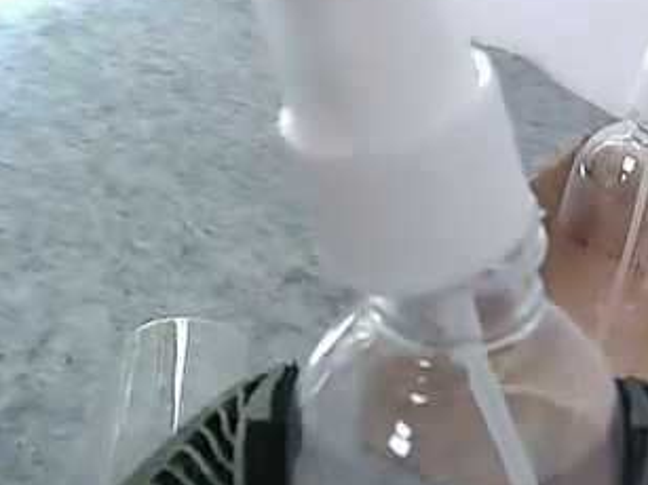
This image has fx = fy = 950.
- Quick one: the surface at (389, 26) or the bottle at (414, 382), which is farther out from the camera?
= bottle at (414, 382)
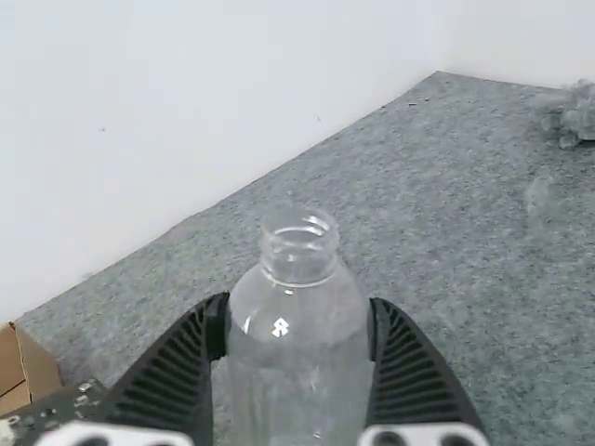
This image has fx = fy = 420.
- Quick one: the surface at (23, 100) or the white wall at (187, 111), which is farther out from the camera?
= white wall at (187, 111)
